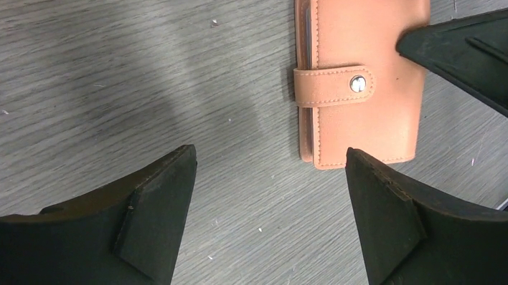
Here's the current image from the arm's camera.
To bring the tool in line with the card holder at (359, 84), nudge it right.
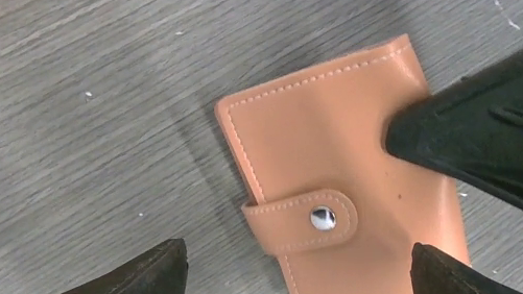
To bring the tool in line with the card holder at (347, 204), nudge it right.
